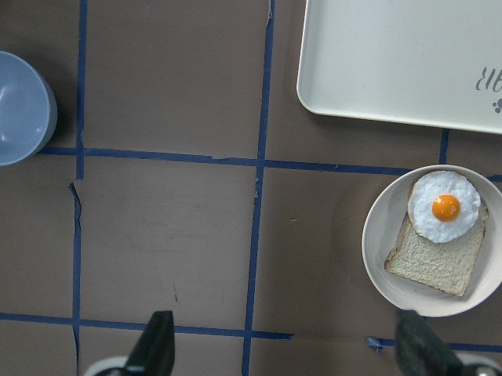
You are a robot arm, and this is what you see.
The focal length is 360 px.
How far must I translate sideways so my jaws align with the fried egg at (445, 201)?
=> 0.225 m to the right.
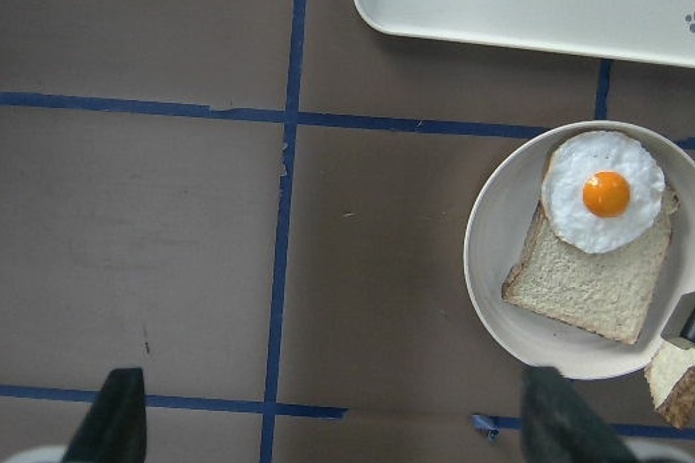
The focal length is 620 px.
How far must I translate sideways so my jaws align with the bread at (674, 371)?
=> 0.217 m to the right.
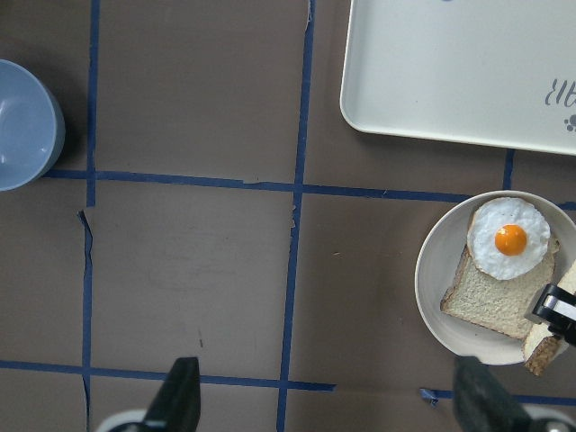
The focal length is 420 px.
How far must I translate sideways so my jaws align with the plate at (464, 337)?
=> 0.191 m to the right.
